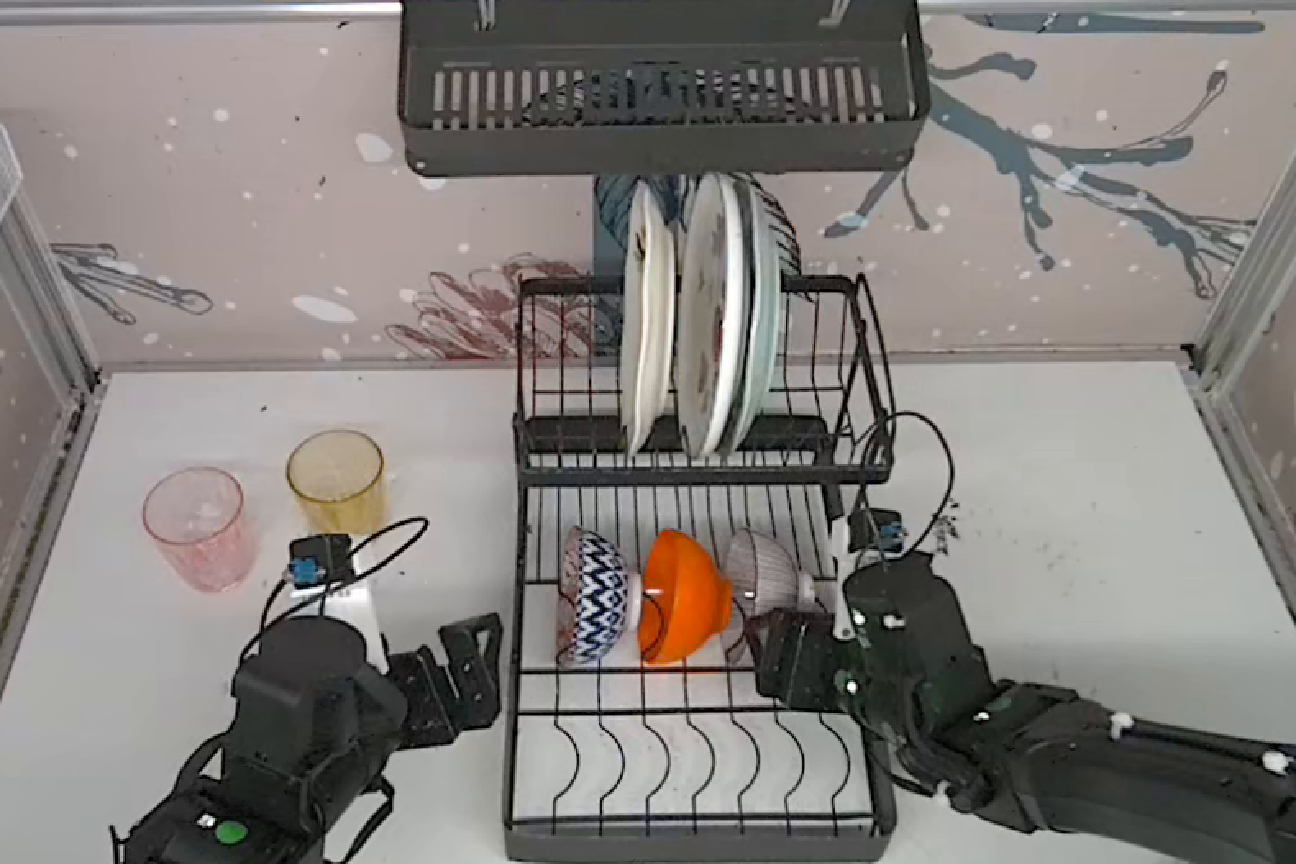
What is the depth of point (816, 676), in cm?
83.2
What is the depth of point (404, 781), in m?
0.737
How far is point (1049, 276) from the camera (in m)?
1.208
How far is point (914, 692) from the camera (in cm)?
71.5
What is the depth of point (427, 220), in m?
1.138
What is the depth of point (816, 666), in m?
0.830
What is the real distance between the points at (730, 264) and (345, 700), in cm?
35.6
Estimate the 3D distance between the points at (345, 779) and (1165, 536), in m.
0.800
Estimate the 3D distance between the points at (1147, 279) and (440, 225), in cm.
71.3
